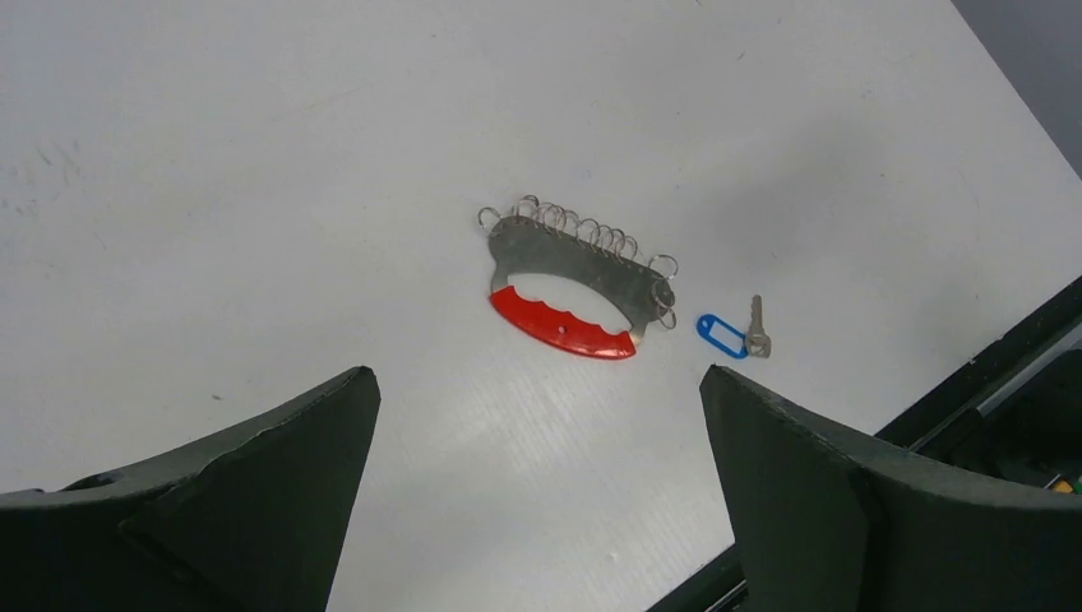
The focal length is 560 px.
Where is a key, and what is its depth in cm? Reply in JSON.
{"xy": [757, 341], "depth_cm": 44.9}
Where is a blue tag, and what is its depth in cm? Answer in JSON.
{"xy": [708, 319], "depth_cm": 44.6}
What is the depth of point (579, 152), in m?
0.461
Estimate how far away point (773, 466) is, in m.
0.104
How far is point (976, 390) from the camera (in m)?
0.484
